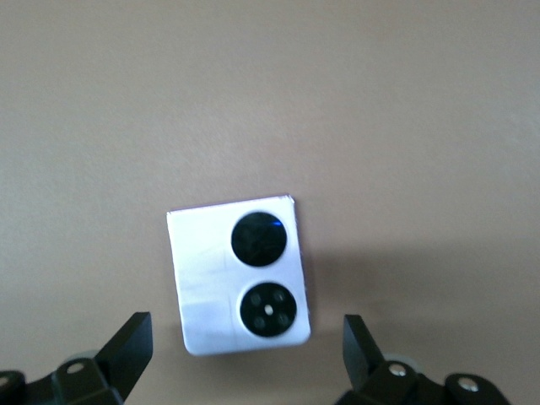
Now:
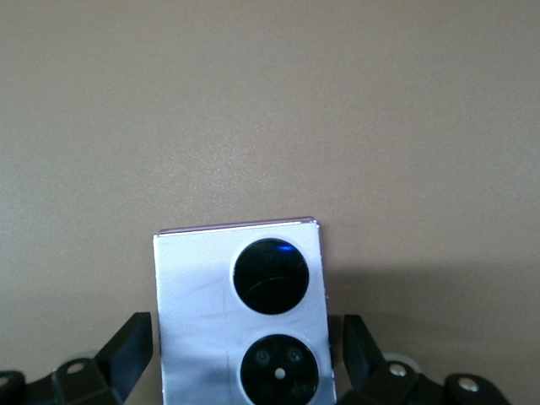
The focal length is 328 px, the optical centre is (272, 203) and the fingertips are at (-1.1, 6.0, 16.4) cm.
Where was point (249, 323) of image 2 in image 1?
[244, 275]
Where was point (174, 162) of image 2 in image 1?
[178, 155]
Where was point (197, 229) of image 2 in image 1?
[201, 206]
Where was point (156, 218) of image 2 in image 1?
[167, 200]
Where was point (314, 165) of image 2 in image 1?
[289, 153]
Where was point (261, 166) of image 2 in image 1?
[248, 156]
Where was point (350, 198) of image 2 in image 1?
[318, 178]
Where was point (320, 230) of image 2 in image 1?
[295, 204]
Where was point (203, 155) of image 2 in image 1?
[201, 149]
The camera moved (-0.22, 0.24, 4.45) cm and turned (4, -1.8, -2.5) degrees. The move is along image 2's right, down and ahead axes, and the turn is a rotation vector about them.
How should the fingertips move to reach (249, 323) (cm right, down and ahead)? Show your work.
In image 1: (244, 275)
Lens distortion: small
With the camera's turn undone = (244, 275) rotated by (-4, 1.8, 2.5) degrees = (250, 298)
Shift in y = 298 - 323 = -25 px
Pixels from centre = 298 - 203 = 95 px
Depth = (focal length * move down - pixels from centre * move ahead) / shift = (328 * 0.24 - 95 * 4.45) / (-25) = (78.72 - 422.75) / (-25) = -344.03 / (-25) = 13.8 cm
Right of the camera = (x - centre x) * depth / focal length = (249 - 272) * 13.8 / 328 = -1.0 cm
Down from the camera = (y - centre y) * depth / focal length = (323 - 203) * 13.8 / 328 = 5.0 cm
Offset = (right, down, depth) - fingertips = (-1.0, 5.0, 13.8) - (-1.1, 6.0, 16.4) = (0.1, -1.0, -2.6) cm
Between the fingers? maybe
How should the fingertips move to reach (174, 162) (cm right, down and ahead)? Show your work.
In image 1: (178, 155)
Lens distortion: small
With the camera's turn undone = (178, 155) rotated by (-4, 1.8, 2.5) degrees = (191, 175)
Shift in x = 191 - 174 = 17 px
Pixels from centre = 191 - 272 = -81 px
Depth = (focal length * move right - pixels from centre * move ahead) / shift = (328 * (-0.22) - (-81) * 4.45) / 17 = (-72.16 - (-360.45)) / 17 = 288.29 / 17 = 17.0 cm
Right of the camera = (x - centre x) * depth / focal length = (174 - 272) * 17.0 / 328 = -5.1 cm
Down from the camera = (y - centre y) * depth / focal length = (162 - 203) * 17.0 / 328 = -2.1 cm
Offset = (right, down, depth) - fingertips = (-5.1, -2.1, 17.0) - (-1.1, 6.0, 16.4) = (-4.0, -8.1, 0.6) cm
Between the fingers? no
